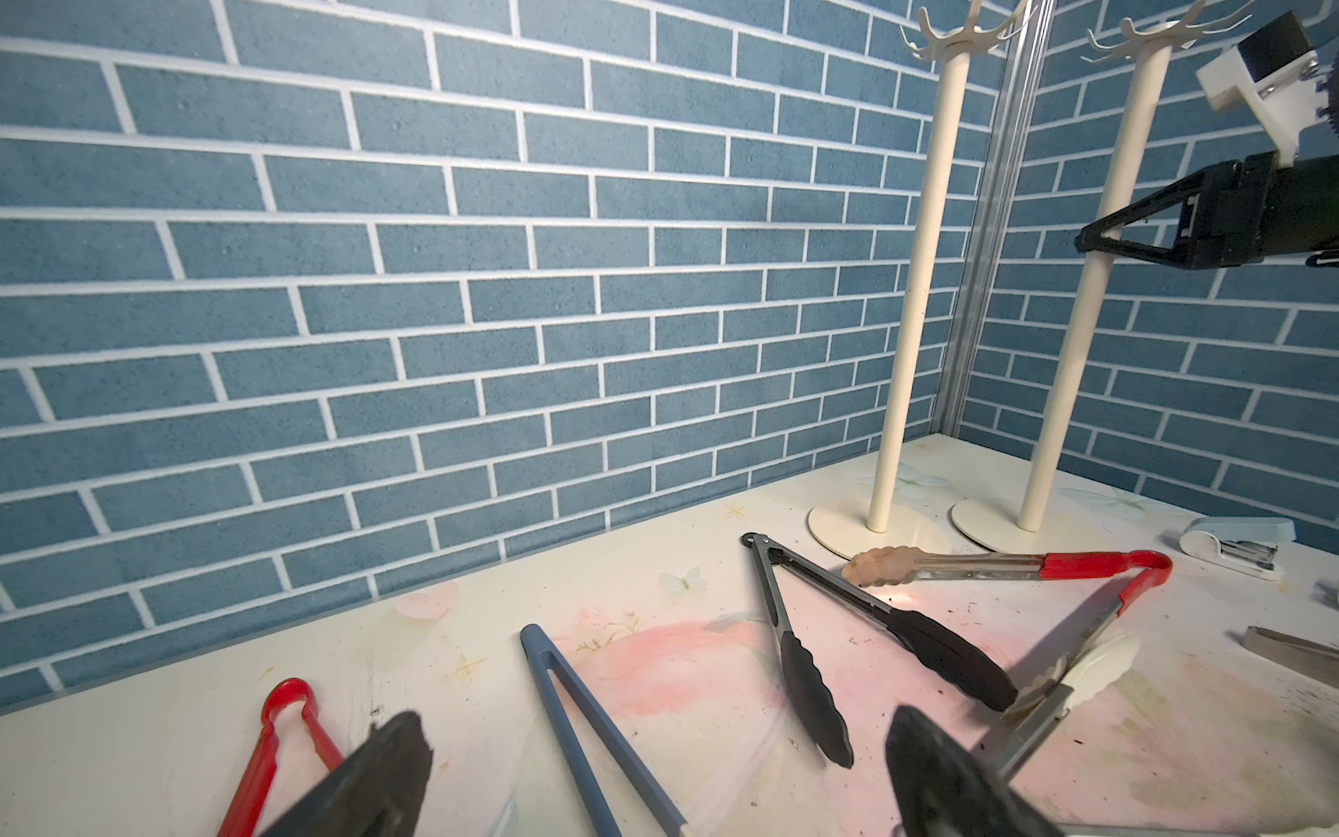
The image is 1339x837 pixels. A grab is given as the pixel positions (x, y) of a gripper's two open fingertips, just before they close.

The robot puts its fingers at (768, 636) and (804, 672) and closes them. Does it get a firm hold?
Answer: No

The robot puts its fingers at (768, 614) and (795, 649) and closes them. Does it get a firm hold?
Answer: No

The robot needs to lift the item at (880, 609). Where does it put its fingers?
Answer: [[760, 637], [801, 626]]

